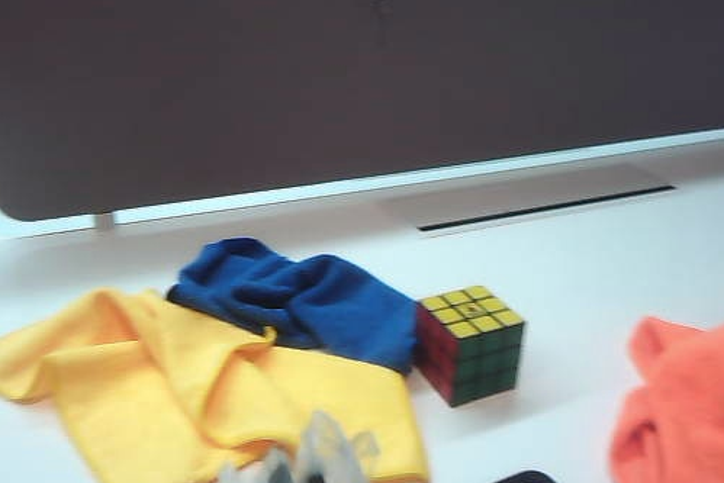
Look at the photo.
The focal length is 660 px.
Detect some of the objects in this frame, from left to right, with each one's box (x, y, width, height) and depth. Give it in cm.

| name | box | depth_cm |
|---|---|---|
| blue cloth | [167, 238, 249, 135] | 54.2 |
| rubik's cube | [415, 286, 110, 120] | 44.5 |

